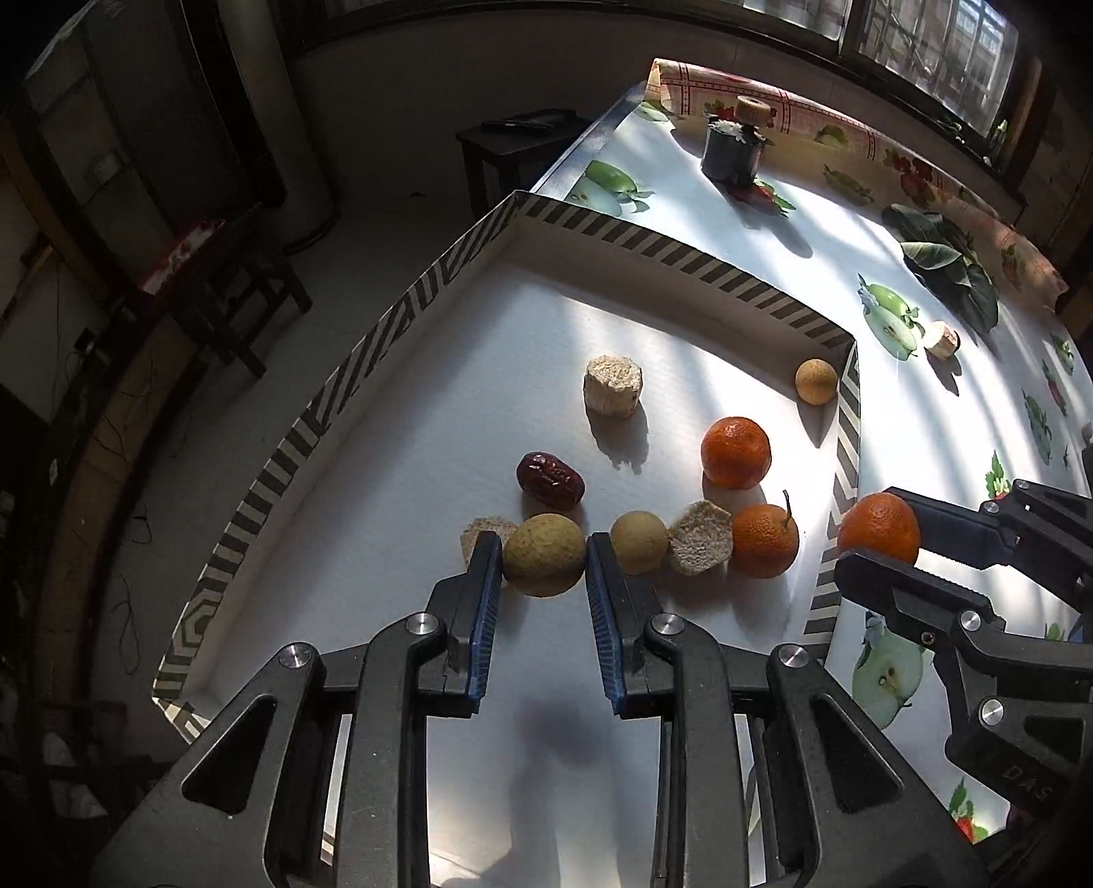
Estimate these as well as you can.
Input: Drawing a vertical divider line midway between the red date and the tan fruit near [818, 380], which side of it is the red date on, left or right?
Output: left
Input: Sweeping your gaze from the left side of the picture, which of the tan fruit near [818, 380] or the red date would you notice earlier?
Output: the red date
